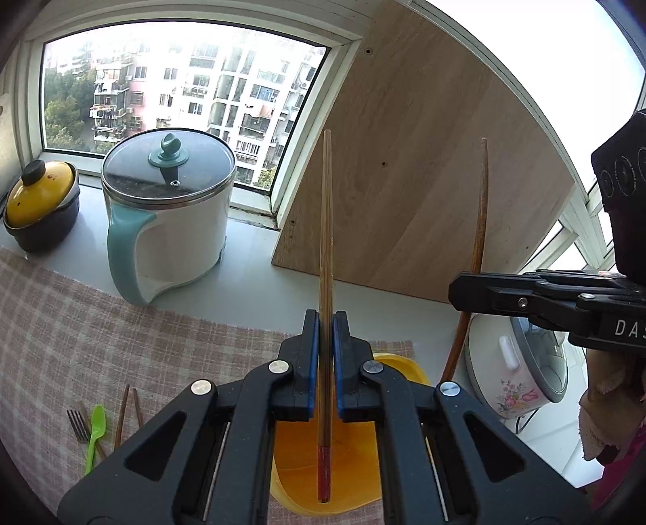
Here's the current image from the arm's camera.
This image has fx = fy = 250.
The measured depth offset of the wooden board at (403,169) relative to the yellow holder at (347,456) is 83 mm.
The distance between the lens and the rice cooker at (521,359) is 269 mm.
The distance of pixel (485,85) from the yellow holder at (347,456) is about 505 mm.
